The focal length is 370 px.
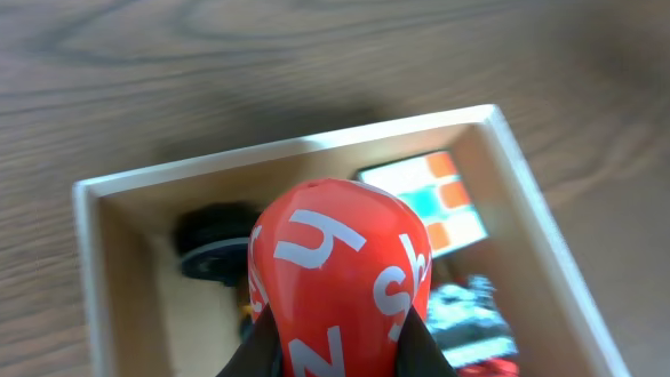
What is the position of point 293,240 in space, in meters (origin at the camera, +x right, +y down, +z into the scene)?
(-0.009, 0.011, 0.077)

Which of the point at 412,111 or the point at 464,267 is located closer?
the point at 464,267

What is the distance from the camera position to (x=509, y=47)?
1.144ft

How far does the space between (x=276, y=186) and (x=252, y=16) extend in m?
0.180

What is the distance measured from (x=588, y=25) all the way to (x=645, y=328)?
0.972 feet

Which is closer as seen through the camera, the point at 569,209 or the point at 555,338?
the point at 555,338

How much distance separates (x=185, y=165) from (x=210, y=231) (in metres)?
0.051

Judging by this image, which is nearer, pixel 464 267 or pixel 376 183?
pixel 376 183

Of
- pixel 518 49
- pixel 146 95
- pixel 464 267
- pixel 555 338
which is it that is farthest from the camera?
pixel 518 49

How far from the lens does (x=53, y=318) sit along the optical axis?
203 mm

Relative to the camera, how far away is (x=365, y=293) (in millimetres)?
71

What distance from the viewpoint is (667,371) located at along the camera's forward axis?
0.267m

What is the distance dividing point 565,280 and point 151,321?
19.5 cm

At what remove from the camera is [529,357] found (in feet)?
0.625

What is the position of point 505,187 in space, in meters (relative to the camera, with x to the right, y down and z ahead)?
(0.085, 0.000, 0.186)

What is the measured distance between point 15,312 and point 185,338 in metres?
0.092

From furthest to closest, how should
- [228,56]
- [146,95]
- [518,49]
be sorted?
1. [518,49]
2. [228,56]
3. [146,95]

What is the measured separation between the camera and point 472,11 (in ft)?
1.166

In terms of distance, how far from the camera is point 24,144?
0.231 meters

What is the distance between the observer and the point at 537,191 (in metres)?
0.298

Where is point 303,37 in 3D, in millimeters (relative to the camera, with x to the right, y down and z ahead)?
(-26, -125, 304)

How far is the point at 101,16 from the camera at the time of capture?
27.2 centimetres

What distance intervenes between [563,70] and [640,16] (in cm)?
15.1
